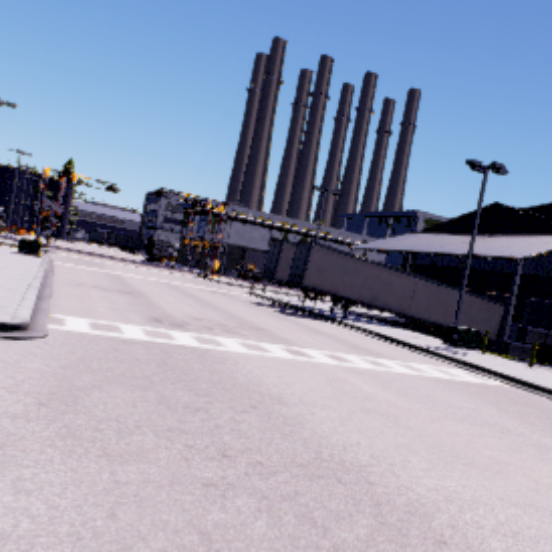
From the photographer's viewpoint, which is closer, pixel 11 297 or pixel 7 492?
pixel 7 492

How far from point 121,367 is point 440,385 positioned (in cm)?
938

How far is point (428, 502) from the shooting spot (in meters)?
7.42

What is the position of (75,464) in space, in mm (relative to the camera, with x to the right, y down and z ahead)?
(-2066, 2046, 7179)

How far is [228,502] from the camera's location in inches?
260

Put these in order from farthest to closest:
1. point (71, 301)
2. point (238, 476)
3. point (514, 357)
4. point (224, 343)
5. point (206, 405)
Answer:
point (514, 357) > point (71, 301) > point (224, 343) > point (206, 405) > point (238, 476)

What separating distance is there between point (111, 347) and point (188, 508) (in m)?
9.57

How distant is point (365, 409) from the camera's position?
41.7ft

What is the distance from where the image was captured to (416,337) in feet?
113

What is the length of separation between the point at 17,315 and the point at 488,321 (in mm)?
34874

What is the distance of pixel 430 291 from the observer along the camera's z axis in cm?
4232

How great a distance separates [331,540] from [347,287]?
3492 cm

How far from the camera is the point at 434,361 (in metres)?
25.3

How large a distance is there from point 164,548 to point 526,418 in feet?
39.3

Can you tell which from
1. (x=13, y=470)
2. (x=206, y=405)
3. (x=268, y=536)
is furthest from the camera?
(x=206, y=405)

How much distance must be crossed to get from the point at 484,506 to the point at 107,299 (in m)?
22.2

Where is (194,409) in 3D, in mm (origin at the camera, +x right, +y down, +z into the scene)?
(-1226, 2188, 10498)

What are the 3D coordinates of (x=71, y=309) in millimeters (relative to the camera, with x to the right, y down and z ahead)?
(-6230, 1204, 21817)

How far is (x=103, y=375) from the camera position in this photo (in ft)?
39.7

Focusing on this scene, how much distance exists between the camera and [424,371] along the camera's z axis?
21144 millimetres

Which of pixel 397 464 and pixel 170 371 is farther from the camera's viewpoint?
pixel 170 371

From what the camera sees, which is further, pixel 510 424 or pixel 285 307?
pixel 285 307

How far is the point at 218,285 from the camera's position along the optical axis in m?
64.2
